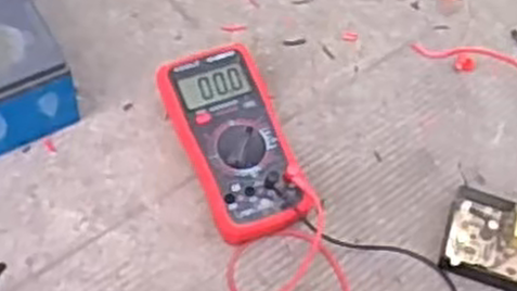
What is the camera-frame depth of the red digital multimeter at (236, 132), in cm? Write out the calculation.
Edges: (194, 52), (276, 232)
Actual size parallel to the image plane ≈ 18.8 cm
Size in pixels = √((276 − 194)² + (232 − 52)²) = 198 px
Focal length ≈ 850 px
Depth = focal length × actual size ÷ size in pixels = 850 × 18.8 ÷ 198 = 80.7 cm
